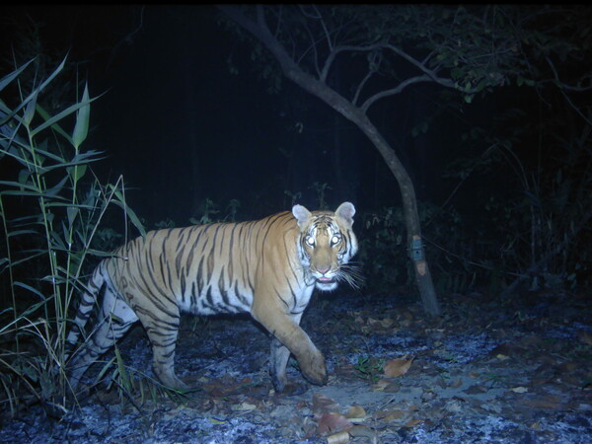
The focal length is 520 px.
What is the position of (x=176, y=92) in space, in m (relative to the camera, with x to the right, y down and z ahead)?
(-3.30, -3.57, 14.32)

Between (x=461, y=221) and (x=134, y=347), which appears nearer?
(x=134, y=347)

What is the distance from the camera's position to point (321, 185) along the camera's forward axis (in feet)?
22.5

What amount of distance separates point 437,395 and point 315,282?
1.12 meters

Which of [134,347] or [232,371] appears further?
[134,347]

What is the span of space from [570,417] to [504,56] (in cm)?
318

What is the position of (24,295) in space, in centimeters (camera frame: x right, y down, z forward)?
(-303, 82, 579)

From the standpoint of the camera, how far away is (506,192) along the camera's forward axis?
7578 millimetres

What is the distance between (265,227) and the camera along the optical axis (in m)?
4.12

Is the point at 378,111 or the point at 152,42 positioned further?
the point at 152,42

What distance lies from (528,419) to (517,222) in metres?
4.15

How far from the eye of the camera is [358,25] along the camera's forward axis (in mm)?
5980

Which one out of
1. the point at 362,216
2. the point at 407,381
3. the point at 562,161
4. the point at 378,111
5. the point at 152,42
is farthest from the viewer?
the point at 152,42

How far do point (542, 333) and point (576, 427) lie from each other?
1963 mm

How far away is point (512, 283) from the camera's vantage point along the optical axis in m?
6.14

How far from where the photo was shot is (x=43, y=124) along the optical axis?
288 centimetres

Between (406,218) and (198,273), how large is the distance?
2208mm

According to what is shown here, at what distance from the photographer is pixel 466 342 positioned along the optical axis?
446 centimetres

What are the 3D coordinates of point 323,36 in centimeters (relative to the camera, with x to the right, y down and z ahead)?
(34, -233, 652)

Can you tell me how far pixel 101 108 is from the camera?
13289mm

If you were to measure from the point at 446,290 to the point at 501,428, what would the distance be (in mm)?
3792

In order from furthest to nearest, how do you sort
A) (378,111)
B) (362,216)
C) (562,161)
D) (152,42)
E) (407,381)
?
(152,42) → (378,111) → (362,216) → (562,161) → (407,381)

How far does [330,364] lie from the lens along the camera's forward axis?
414cm
